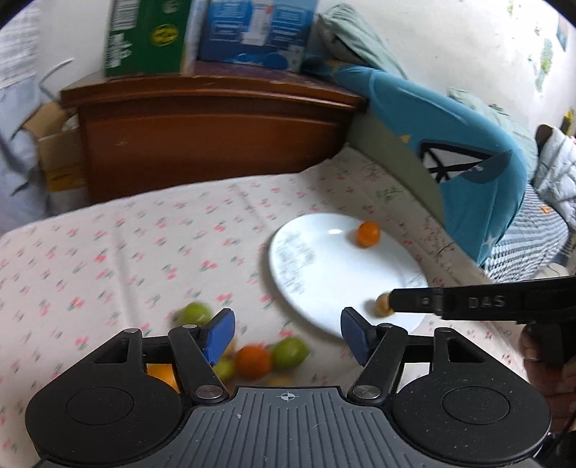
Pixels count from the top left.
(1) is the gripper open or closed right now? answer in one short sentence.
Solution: the gripper is open.
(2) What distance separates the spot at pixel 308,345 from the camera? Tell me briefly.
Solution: 24.4 cm.
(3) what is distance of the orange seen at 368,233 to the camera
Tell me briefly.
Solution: Its depth is about 36.0 cm.
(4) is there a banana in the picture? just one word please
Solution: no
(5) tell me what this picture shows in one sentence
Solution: a black gripper with blue fingertips is held over small orange and green fruits on a patterned white sheet, with a white plate holding a couple more fruits and a dark wooden piece of furniture behind it.
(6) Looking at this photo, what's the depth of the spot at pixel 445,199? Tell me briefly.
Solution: The depth is 30.3 cm.
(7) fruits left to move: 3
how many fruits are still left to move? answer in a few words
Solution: 3 fruits left
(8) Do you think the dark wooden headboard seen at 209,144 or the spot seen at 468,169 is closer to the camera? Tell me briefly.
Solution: The spot seen at 468,169 is closer.
